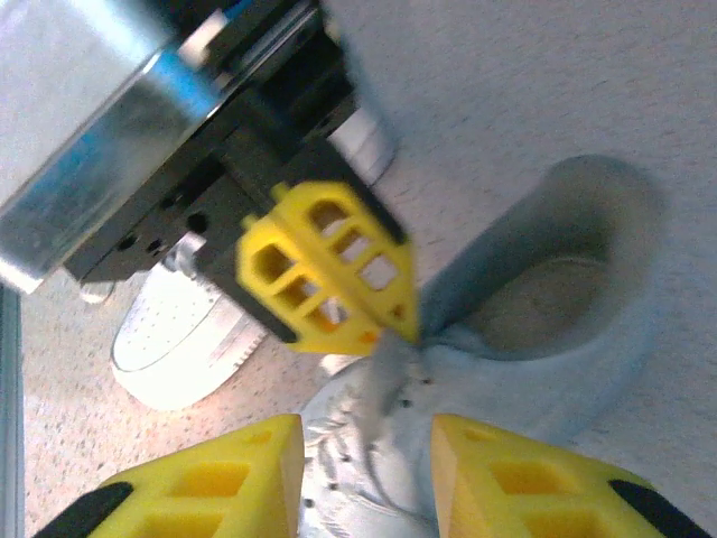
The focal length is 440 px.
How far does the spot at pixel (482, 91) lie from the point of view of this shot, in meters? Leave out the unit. 0.366
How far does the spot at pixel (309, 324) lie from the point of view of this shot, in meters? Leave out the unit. 0.130
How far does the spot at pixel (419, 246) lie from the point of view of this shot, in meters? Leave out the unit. 0.308
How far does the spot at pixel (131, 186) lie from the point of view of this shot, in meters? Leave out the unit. 0.066
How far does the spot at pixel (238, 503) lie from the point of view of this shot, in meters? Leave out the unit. 0.059
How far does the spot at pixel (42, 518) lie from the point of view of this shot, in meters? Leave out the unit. 0.297
